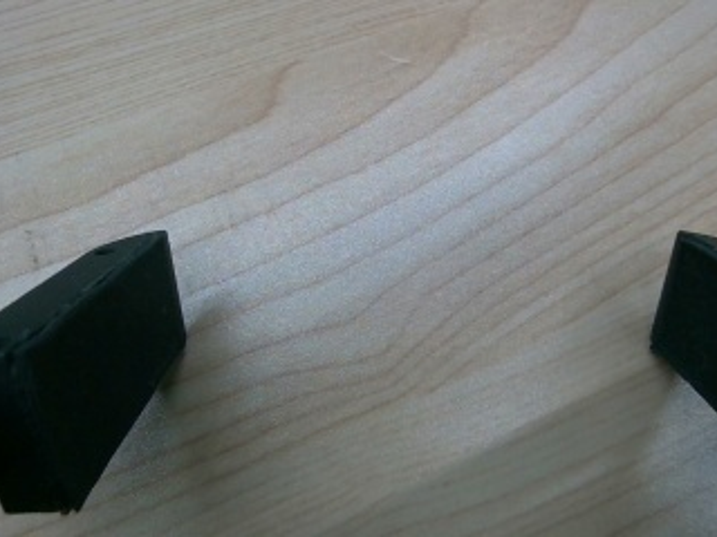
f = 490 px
Estimate how far from the lens pixel <220, 283> is.
A. 63 millimeters
B. 38 millimeters
C. 104 millimeters
Answer: C. 104 millimeters
How much distance separates the camera from pixel <155, 72>?
A. 247 millimeters
B. 491 millimeters
C. 124 millimeters
Answer: C. 124 millimeters
Which lies at the greater depth: pixel <451, 491> or pixel <137, 77>?
A. pixel <137, 77>
B. pixel <451, 491>
Answer: A. pixel <137, 77>
Pixel <171, 240> is how far from the camera?
A. 72 millimeters
B. 107 millimeters
C. 159 millimeters
Answer: B. 107 millimeters
